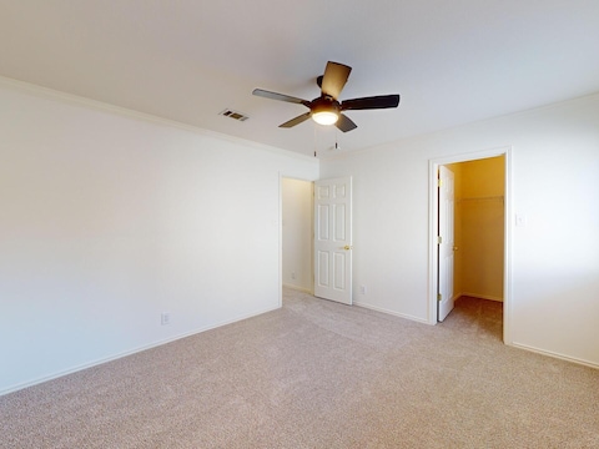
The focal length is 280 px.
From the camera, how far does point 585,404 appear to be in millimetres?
1823

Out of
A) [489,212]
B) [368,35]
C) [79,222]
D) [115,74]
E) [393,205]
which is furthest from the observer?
[489,212]

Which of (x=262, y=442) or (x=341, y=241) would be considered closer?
(x=262, y=442)

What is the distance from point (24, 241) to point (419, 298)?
3951 mm

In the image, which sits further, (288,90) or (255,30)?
(288,90)

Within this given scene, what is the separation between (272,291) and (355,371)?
1.92m

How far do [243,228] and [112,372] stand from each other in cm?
195

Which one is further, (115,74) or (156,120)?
(156,120)

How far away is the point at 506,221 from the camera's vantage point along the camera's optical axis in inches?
108

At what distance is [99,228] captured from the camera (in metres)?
2.65

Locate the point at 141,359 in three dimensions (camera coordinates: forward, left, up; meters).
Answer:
(2.70, 1.46, -1.27)

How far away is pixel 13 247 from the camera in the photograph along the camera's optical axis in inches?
89.5

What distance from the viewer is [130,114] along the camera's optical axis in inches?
110

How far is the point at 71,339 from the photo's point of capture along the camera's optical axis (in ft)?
8.22

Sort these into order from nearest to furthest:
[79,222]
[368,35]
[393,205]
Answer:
[368,35], [79,222], [393,205]

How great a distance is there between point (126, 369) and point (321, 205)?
10.4ft

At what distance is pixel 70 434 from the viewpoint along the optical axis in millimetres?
1803

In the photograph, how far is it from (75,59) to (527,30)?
282 centimetres

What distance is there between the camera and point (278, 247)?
13.6ft

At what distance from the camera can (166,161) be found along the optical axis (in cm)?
304

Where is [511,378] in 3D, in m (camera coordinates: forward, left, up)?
(2.17, -1.75, -1.27)

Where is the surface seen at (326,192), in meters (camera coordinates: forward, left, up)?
(4.46, -0.46, 0.51)

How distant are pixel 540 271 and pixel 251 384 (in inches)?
112
